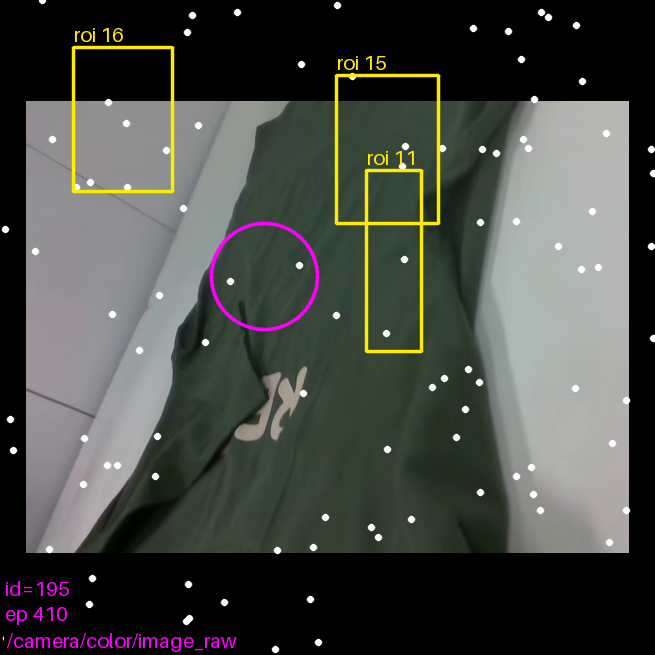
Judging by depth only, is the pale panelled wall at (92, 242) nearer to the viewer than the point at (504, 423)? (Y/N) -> N
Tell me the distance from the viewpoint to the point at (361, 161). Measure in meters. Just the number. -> 0.484
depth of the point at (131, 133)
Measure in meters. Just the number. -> 1.107
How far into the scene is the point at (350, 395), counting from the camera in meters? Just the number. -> 0.325
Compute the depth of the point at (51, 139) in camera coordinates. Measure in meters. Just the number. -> 1.022
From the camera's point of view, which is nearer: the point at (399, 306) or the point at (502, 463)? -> point at (502, 463)
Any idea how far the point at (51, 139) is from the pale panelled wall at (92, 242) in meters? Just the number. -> 0.200
